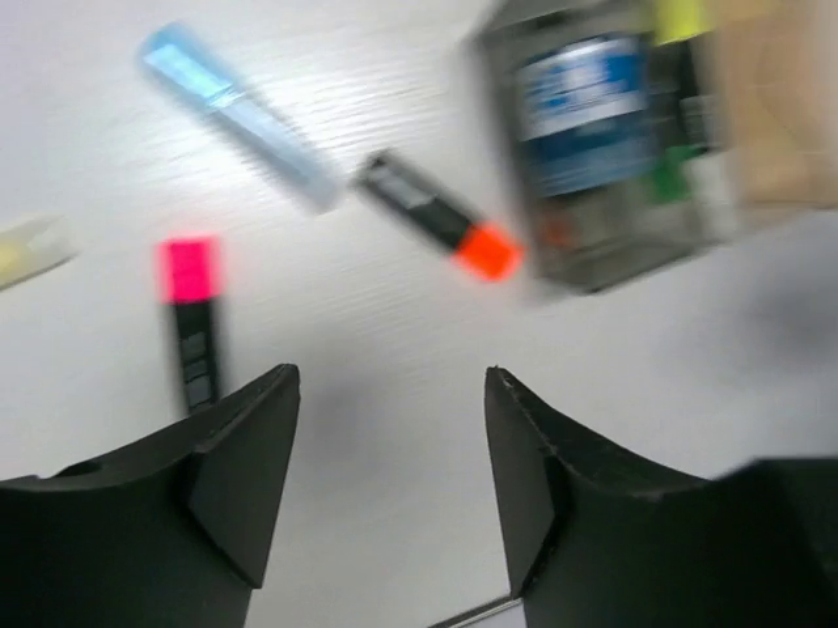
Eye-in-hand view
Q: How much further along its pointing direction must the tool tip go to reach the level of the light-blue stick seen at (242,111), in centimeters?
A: About 17.2cm.
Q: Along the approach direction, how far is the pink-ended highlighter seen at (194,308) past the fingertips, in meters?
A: About 0.095m.
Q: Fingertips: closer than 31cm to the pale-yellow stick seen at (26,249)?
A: Yes.
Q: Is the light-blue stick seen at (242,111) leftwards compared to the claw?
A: Yes.
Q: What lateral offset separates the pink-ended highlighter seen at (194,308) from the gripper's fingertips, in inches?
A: Left by 4.3in.
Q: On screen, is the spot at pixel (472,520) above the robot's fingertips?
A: No.
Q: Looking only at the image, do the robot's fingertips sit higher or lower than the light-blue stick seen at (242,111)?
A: Lower.
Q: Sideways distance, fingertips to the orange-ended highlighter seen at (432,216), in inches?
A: Right by 0.7in.
